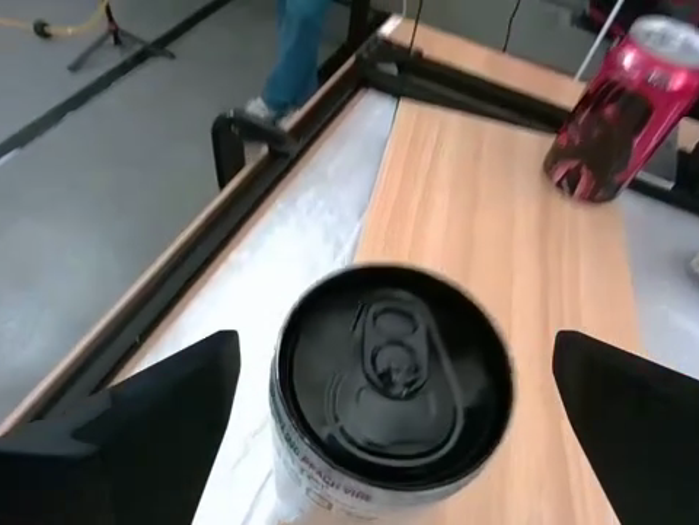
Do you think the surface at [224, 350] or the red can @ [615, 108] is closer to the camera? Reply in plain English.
Between the surface at [224, 350] and the red can @ [615, 108], the lens is nearest to the surface at [224, 350].

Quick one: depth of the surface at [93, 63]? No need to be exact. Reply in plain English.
Along the camera's viewing axis, the surface at [93, 63] is 1.87 m out.

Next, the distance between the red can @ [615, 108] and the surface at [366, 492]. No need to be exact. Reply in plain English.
The surface at [366, 492] lies at a distance from the red can @ [615, 108] of about 0.32 m.

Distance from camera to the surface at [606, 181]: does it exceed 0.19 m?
yes

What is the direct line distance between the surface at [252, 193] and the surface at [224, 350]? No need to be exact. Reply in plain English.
distance from the surface at [252, 193] to the surface at [224, 350] is roughly 0.31 m

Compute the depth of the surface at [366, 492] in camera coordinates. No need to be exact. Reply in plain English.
The surface at [366, 492] sits 0.09 m from the camera.

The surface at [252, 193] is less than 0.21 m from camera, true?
no

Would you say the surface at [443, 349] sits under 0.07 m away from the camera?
no

